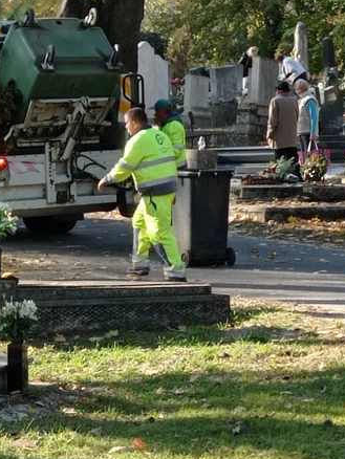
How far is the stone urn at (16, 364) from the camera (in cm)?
769.1
